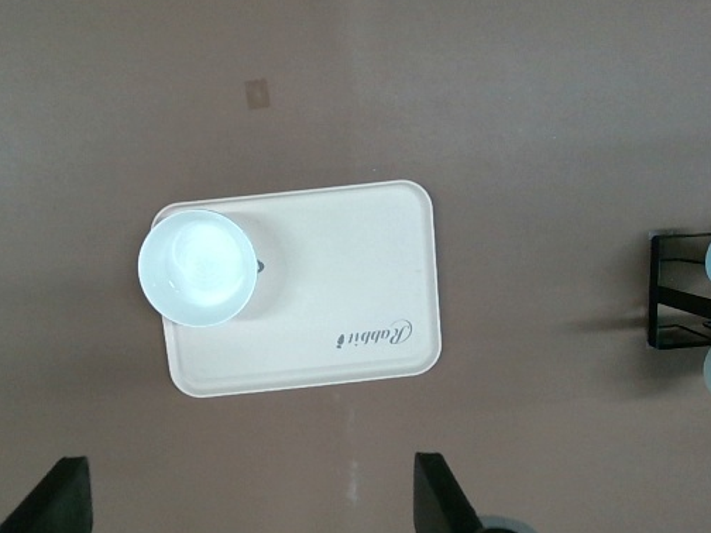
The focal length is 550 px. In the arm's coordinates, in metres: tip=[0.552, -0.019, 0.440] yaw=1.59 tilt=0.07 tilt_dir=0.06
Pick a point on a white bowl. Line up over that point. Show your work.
White bowl: at (198, 258)
Going straight down, the gripper lands at: (278, 252)
Error right in the image ≈ -0.086 m
Error up in the image ≈ -0.002 m
Image right, in the arm's axes = (cos(yaw), sin(yaw)) = (cos(1.59), sin(1.59)) = (-0.019, 1.000)
Image up, in the arm's axes = (-sin(yaw), cos(yaw)) = (-1.000, -0.019)
Move = error right * image right + error up * image up = -0.086 * (-0.019, 1.000) + (-0.002) * (-1.000, -0.019) = (0.004, -0.086) m
Goal = tip + move = (0.552, -0.019) + (0.004, -0.086) = (0.556, -0.105) m
Length of the move = sqrt(0.004^2 + (-0.086)^2) = 0.086 m
Lined up already (within 0.02 m)? 0.086 >= 0.02, so no
